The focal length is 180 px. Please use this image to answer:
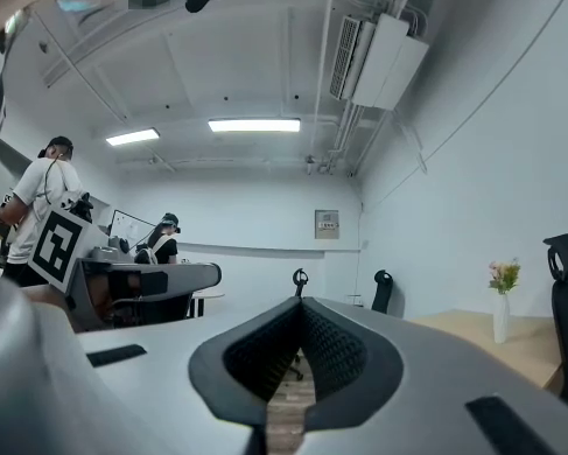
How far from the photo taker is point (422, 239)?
4.816 ft

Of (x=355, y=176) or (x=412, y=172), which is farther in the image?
(x=355, y=176)

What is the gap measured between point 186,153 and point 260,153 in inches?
65.23

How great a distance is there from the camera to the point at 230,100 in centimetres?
224.9

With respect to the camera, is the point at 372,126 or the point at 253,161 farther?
the point at 253,161

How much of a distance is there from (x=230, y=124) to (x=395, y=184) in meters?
2.306

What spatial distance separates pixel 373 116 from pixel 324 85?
0.861 meters

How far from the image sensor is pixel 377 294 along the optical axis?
2082 mm

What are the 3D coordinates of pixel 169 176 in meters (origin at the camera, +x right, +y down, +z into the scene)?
(-2.688, -1.128, 3.674)

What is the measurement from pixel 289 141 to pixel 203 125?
4.936ft

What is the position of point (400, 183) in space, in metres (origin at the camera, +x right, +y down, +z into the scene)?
(1.442, -0.531, 1.848)

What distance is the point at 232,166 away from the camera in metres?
3.554

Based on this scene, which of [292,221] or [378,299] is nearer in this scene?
[378,299]

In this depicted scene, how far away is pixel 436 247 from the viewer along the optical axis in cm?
125.8

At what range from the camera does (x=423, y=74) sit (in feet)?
3.542

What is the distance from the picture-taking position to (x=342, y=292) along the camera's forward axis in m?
2.958

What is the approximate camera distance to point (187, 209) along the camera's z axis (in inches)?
137.46
